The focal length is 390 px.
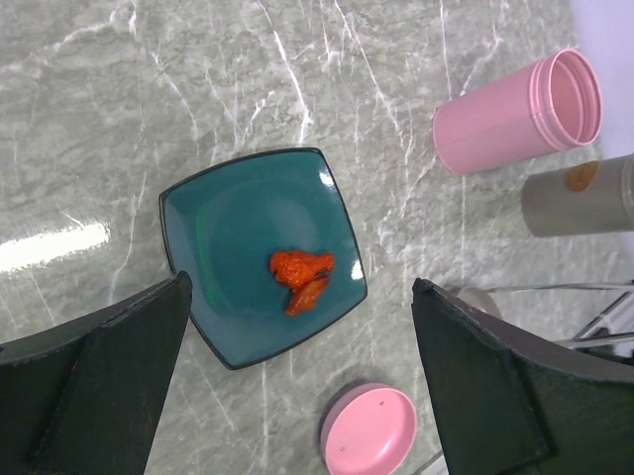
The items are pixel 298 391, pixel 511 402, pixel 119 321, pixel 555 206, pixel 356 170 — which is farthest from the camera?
pixel 555 206

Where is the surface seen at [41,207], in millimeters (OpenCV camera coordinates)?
(-214, -26, 299)

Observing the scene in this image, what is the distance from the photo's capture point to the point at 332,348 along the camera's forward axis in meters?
0.42

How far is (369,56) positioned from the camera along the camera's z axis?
1.537 ft

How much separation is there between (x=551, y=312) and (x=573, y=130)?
1.034ft

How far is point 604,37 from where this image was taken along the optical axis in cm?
73.1

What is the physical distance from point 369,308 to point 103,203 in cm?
29.2

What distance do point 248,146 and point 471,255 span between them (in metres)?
0.34

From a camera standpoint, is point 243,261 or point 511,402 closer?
point 511,402

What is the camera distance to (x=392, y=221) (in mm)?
473

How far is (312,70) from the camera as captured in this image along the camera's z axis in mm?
428

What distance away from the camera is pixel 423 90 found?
51.1cm

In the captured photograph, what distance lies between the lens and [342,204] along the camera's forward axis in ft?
1.36

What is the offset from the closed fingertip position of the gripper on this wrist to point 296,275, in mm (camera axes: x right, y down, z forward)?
(-12, 16, 216)

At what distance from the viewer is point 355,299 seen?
0.41 m

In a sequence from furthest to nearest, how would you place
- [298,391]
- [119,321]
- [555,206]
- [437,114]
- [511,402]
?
[555,206], [437,114], [298,391], [119,321], [511,402]

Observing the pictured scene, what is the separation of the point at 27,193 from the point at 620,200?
0.64m

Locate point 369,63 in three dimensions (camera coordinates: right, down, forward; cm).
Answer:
(6.5, -21.4, 46.8)

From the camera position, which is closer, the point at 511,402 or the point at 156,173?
the point at 511,402

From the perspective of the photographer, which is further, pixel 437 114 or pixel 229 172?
pixel 437 114

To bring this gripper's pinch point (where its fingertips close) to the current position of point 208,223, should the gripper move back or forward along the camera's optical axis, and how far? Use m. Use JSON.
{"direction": "forward", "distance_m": 0.195}

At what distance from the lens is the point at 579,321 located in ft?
2.20

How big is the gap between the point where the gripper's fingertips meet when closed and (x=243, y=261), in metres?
0.22

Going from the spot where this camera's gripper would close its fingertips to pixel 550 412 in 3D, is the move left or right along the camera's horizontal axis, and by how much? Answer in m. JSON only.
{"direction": "right", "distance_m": 0.044}

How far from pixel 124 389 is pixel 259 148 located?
0.32 m

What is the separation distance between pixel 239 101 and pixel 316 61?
4.28 inches

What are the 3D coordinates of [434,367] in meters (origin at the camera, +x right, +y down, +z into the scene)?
(0.037, 0.040, 0.122)
